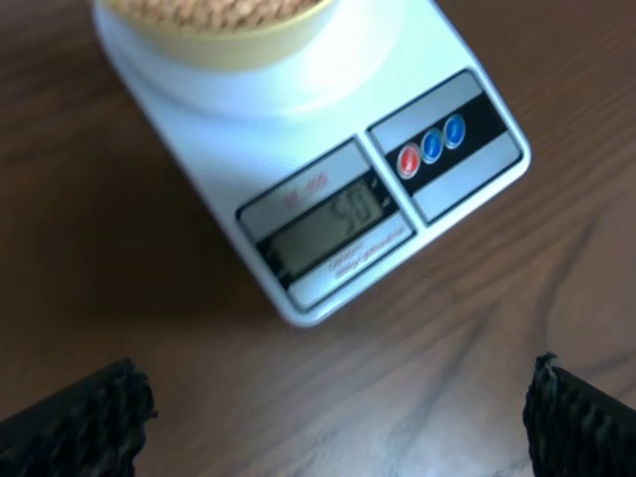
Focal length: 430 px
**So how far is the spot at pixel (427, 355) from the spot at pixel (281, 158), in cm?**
Just about 11.8 centimetres.

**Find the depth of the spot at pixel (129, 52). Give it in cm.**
Around 18.6 centimetres.

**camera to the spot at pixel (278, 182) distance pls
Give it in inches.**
Maybe 7.7 inches.

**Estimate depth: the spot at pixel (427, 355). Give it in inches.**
Maybe 8.3 inches.

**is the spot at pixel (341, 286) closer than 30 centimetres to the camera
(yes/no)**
yes

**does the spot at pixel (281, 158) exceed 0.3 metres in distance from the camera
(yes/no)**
no

